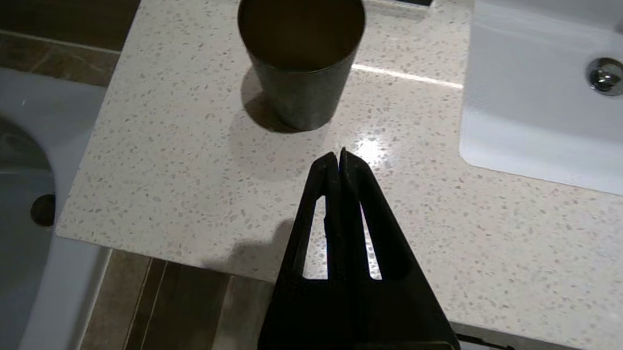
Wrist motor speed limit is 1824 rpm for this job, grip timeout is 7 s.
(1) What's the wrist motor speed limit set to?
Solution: 1824 rpm
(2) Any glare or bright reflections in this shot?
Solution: Yes, a bright spot and a light streak
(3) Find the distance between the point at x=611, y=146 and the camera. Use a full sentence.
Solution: Measured from the camera, the point at x=611, y=146 is 47.7cm away.
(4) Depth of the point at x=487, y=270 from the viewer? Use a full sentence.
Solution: The distance between the lens and the point at x=487, y=270 is 29.4cm.
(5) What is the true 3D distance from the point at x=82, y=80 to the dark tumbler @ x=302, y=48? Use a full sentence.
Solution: From the point at x=82, y=80 to the dark tumbler @ x=302, y=48 it is 51.4cm.
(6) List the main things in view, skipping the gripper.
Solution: Dark cup, speckled countertop, white sink, bathtub
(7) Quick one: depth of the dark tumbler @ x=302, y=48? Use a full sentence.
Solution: The dark tumbler @ x=302, y=48 appears at a camera distance of 28.0cm.
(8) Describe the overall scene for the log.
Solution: The camera looks down past a black two-fingered gripper at a pale speckled countertop. A dark metallic-looking cup stands near the top of the view, with a white sink to the right. Part of a tub shows at the left, with brown tile below the counter.
